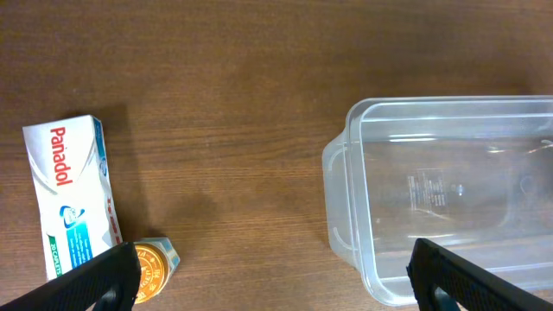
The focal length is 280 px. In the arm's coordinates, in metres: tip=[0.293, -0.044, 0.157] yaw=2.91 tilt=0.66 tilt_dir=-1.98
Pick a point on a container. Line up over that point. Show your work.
Container: at (438, 161)
Going straight down, the gripper lands at: (251, 226)
Offset right in the picture ~ 0.197 m
Offset up in the picture ~ 0.069 m
Picture right, in the arm's axes = (cos(yaw), sin(yaw)) = (cos(2.91), sin(2.91)) = (-0.973, 0.230)
Picture up, in the arm's axes = (-sin(yaw), cos(yaw)) = (-0.230, -0.973)
Move = offset right * picture right + offset up * picture up = 0.197 * (-0.973, 0.230) + 0.069 * (-0.230, -0.973) = (-0.208, -0.022) m
Goal = tip + move = (0.293, -0.044) + (-0.208, -0.022) = (0.085, -0.066) m
Distance to move = sqrt((-0.208)**2 + (-0.022)**2) = 0.209 m
Already lined up (within 0.02 m)? 0.209 >= 0.02, so no
